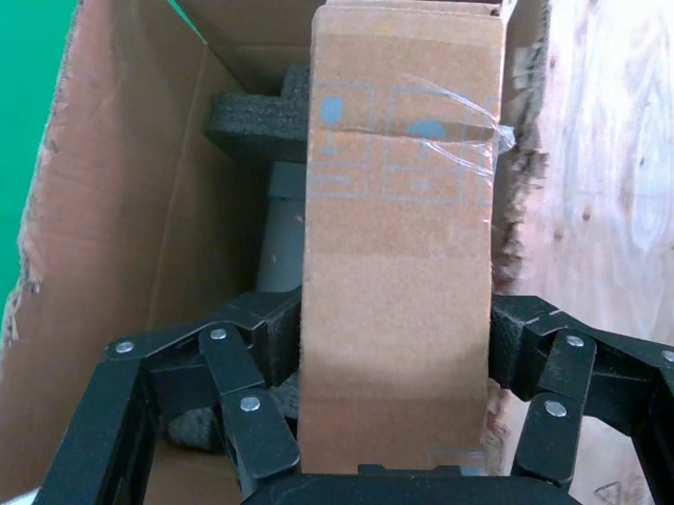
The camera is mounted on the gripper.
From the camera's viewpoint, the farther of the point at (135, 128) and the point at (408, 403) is the point at (135, 128).
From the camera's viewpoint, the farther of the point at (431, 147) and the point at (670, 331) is the point at (670, 331).
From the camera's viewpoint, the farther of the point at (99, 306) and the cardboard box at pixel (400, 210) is the point at (99, 306).
